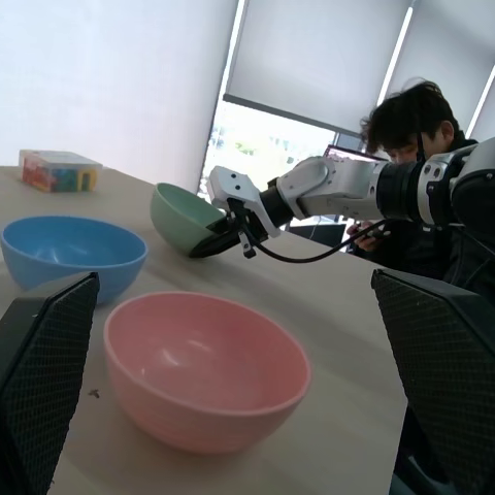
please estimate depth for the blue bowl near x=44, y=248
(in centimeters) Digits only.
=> 42.3
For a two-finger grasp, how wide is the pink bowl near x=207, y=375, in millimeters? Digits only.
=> 111
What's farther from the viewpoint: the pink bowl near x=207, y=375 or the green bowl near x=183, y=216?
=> green bowl
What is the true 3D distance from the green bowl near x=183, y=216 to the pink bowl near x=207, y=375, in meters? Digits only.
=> 0.250
